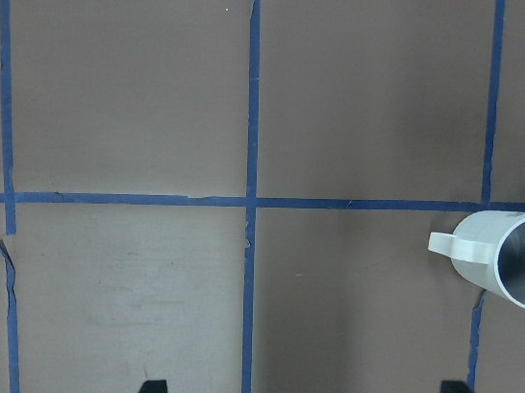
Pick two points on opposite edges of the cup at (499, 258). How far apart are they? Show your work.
True size ≈ 7.7 cm
Opposite edges: (499, 211), (499, 295)
Size in pixels = 295 - 211 = 84 px
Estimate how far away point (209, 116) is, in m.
0.44
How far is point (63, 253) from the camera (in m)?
0.45
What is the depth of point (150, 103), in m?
0.44
